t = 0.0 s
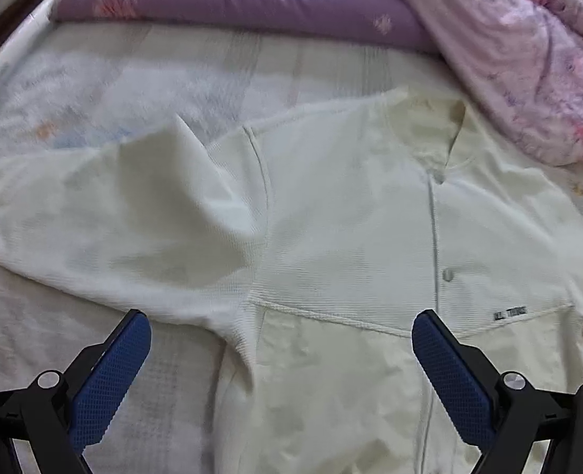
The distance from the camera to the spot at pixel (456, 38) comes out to 434 mm.
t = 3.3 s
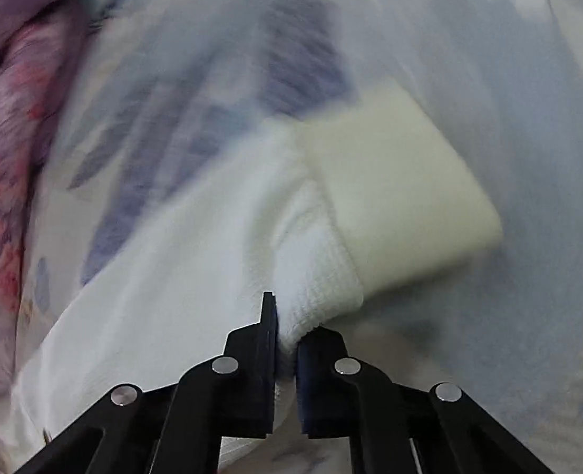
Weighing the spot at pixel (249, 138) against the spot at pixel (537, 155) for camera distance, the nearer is the spot at pixel (537, 155).
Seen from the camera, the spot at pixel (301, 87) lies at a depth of 209 mm.
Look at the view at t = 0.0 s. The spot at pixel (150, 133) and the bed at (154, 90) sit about 120 mm from each other.
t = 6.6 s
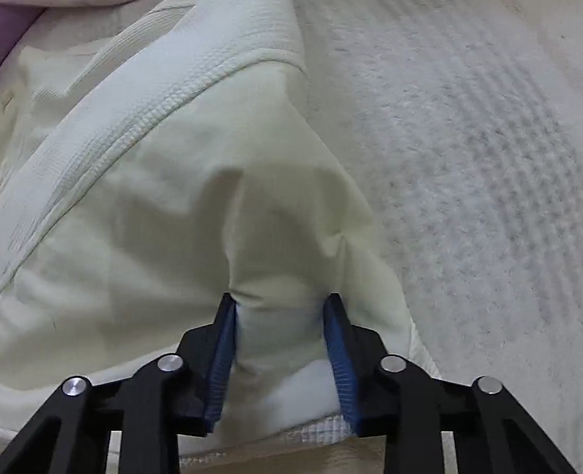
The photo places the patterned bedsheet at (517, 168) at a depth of 117 mm.
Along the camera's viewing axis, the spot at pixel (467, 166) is 124 mm out.
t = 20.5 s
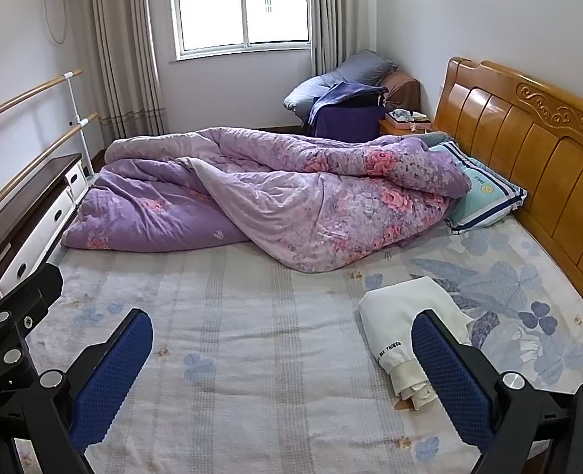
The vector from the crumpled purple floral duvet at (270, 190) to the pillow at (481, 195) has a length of 899 mm.
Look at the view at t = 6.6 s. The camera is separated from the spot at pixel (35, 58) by 192 mm.
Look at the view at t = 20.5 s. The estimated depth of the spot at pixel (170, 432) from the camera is 623 mm.
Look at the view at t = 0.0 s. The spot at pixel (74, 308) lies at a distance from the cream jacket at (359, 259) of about 323 mm.
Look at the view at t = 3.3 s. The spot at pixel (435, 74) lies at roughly 168 mm from the camera.
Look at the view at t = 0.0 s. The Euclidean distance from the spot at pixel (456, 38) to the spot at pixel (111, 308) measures 652 mm.
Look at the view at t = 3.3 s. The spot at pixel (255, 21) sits 247 mm from the camera.
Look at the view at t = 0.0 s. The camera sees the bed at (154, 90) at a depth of 403 mm.
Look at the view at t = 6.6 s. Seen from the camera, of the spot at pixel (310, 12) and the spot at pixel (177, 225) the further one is the spot at pixel (310, 12).
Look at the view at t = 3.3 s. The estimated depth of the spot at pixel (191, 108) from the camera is 257 mm.
